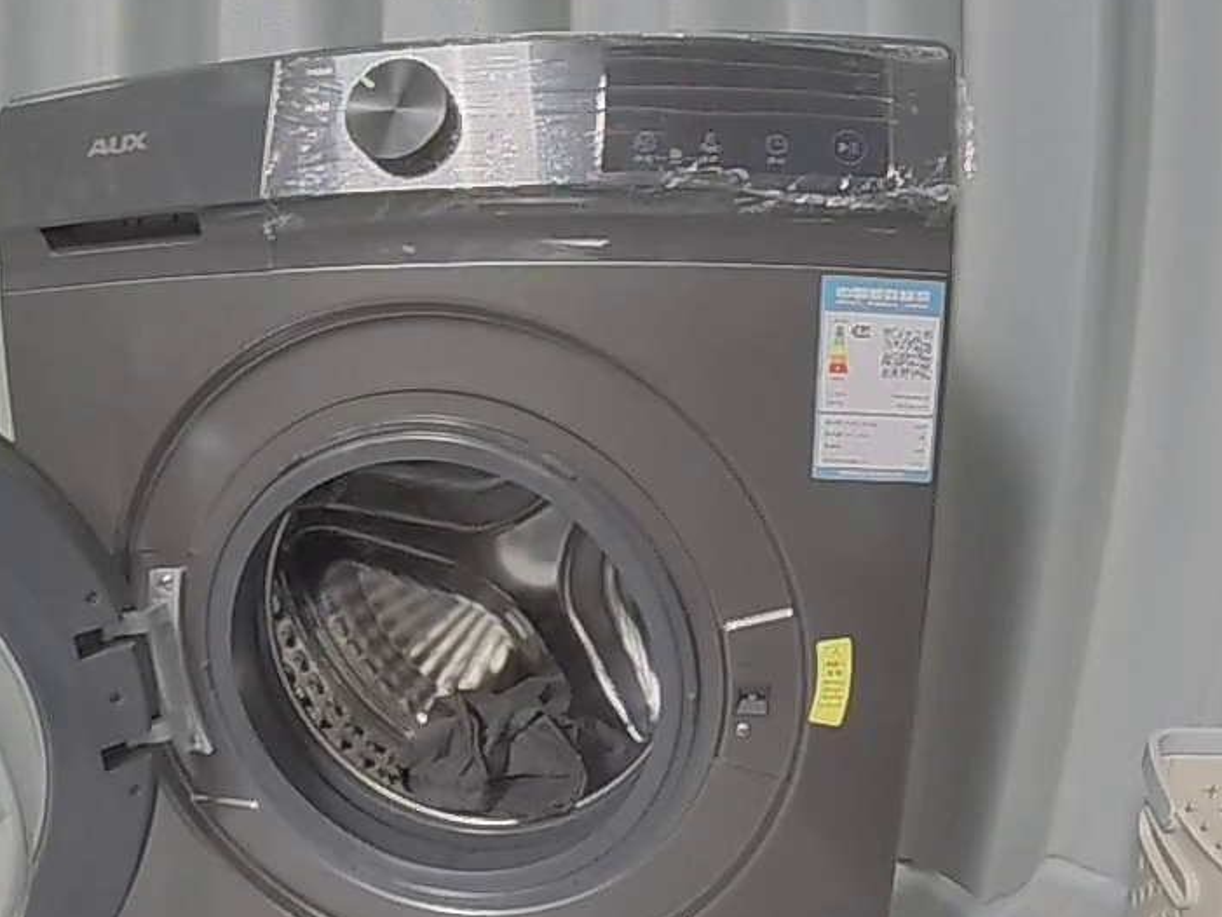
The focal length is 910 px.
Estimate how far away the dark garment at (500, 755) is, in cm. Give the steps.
Actual span: about 13.8 cm
Opposite edges: (407, 777), (575, 738)
Span in pixels = sqrt((575 - 407)^2 + (777 - 738)^2) = 172 px
Depth = focal length * actual span / span in pixels = 910 * 13.8 / 172 = 73.0 cm
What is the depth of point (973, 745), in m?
1.032
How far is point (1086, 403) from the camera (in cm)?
89.6
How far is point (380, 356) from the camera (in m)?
0.506
